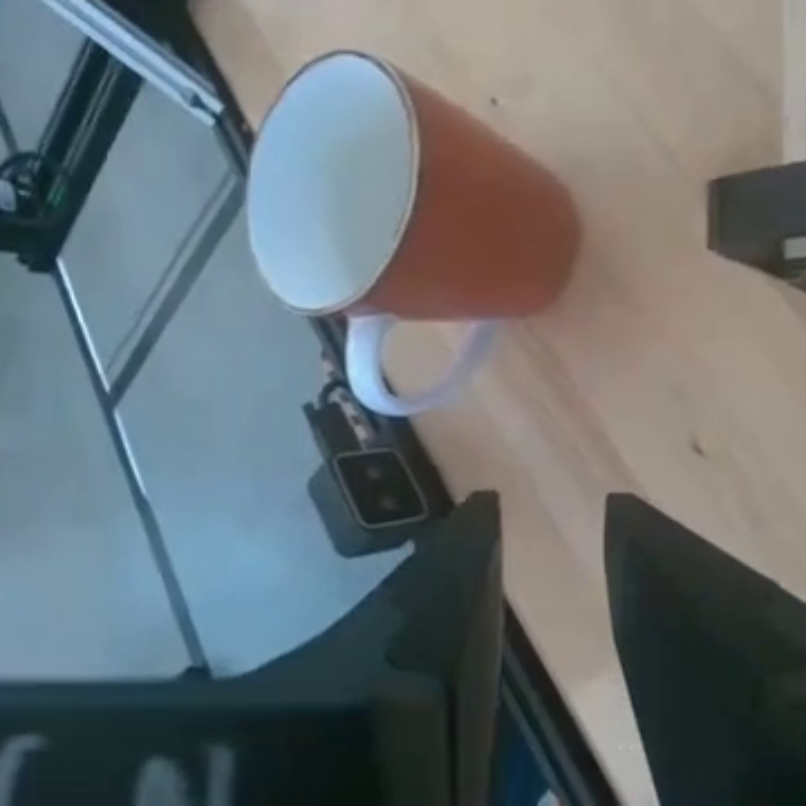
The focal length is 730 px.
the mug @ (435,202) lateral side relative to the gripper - Left
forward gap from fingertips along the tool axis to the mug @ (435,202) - 15.6 cm
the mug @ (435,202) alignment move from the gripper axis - 3.3 cm to the left, 3.3 cm up
